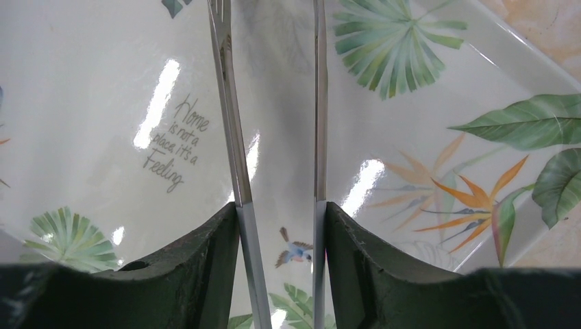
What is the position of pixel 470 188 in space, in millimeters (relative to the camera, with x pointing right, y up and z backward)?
(114, -14, -186)

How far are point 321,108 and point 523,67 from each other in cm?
11.6

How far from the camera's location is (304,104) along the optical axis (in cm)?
17.9

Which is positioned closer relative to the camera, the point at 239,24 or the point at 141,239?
the point at 239,24

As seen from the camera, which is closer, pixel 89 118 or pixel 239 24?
pixel 239 24

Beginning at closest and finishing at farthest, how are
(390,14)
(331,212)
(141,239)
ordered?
(331,212) → (390,14) → (141,239)

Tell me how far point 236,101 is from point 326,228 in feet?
0.319

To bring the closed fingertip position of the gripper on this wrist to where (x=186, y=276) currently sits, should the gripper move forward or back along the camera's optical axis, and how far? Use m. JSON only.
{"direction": "back", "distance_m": 0.083}

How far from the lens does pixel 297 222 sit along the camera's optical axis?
0.651ft

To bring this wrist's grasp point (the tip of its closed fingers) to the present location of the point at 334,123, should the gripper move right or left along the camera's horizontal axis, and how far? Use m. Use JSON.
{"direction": "right", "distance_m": 0.030}

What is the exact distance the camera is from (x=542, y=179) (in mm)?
182

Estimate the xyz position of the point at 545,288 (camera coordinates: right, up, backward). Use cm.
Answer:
(2.8, -1.4, -3.3)

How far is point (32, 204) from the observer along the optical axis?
0.210 meters

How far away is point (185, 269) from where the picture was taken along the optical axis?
0.228 feet

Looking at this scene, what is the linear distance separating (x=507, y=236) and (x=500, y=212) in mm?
15

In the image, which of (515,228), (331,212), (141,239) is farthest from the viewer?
(141,239)

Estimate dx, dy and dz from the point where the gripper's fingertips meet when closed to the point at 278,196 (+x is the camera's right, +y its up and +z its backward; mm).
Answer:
(-4, 1, -45)

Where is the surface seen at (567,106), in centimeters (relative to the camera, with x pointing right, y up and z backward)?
(15.9, 3.4, -16.8)

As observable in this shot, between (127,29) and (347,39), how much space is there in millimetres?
130

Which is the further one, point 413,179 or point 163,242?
point 163,242

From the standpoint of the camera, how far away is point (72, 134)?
0.636 ft

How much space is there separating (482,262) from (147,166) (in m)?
0.232

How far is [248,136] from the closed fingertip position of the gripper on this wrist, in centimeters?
5.8

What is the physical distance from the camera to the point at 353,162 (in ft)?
0.610

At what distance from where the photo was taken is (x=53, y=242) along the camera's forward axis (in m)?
0.217

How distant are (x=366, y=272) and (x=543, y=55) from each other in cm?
17.7

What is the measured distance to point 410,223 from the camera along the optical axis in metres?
0.194
